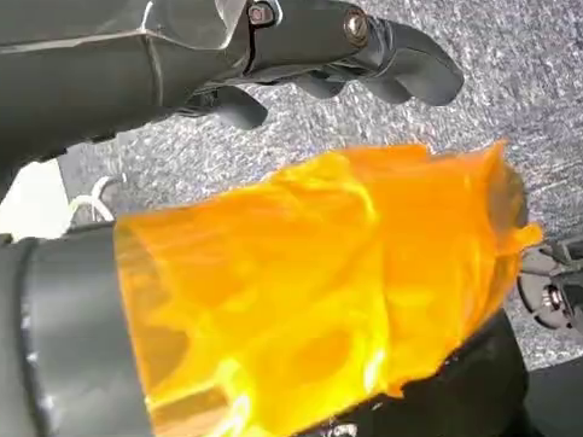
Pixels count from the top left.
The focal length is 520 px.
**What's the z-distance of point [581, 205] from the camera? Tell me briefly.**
About 40.6 centimeters from the camera.

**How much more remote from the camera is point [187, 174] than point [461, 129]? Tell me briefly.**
26.8 centimeters, approximately.

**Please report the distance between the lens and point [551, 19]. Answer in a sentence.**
I'd estimate 40.1 centimeters.

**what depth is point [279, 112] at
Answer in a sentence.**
The depth is 60.3 centimeters.

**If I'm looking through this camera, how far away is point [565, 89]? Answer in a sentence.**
I'd estimate 40.2 centimeters.

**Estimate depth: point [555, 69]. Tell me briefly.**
Somewhere near 40.4 centimeters.

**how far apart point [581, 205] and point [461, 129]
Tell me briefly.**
approx 12.2 centimeters

